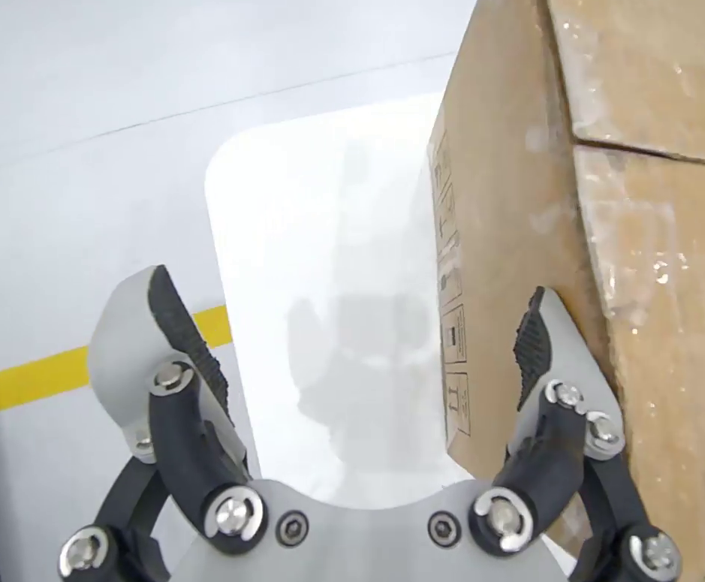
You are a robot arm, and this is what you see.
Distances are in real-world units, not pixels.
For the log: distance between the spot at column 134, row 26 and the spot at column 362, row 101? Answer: 776 mm.
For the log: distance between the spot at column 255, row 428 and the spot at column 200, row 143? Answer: 968 mm.
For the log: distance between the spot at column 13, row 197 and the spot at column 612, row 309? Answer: 1336 mm.
